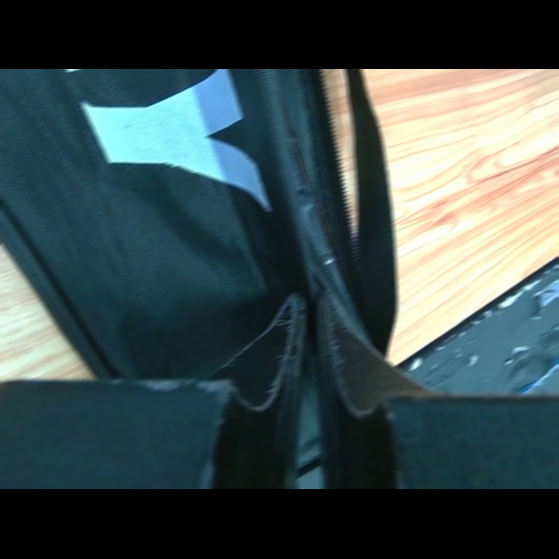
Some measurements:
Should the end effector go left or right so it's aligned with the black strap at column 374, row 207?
right
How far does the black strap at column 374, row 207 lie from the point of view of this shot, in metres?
around 0.198 metres
